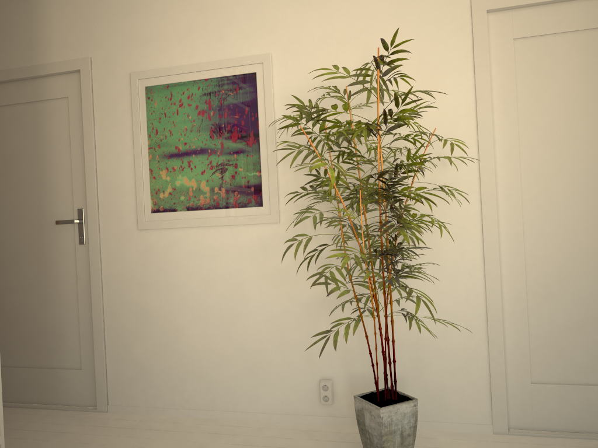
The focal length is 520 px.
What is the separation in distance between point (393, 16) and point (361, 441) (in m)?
1.98

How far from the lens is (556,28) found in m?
2.35

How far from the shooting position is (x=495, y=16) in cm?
242

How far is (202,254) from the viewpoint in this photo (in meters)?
2.79

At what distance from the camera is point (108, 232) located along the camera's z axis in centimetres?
294

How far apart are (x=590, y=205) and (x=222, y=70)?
1906 mm

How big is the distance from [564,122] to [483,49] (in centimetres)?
50

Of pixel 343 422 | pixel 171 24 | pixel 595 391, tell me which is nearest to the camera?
pixel 595 391

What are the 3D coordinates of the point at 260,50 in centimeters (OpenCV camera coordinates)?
(-20, -88, 269)

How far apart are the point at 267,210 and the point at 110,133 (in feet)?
3.41

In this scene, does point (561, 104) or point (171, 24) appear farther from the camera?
point (171, 24)

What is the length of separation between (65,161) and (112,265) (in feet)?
2.27

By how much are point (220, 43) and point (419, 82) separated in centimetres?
106

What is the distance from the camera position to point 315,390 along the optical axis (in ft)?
8.64

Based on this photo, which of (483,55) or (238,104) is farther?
(238,104)

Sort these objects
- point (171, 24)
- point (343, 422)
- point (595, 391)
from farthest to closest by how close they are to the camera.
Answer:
point (171, 24), point (343, 422), point (595, 391)

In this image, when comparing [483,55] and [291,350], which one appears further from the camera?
[291,350]

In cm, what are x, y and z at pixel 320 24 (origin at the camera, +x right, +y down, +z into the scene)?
(11, -99, 261)

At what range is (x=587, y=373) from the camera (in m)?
2.34

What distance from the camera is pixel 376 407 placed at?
2101mm

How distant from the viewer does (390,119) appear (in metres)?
2.26

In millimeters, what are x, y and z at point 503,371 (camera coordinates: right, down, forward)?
(943, 699, 2394)

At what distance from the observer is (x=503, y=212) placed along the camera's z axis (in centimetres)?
242
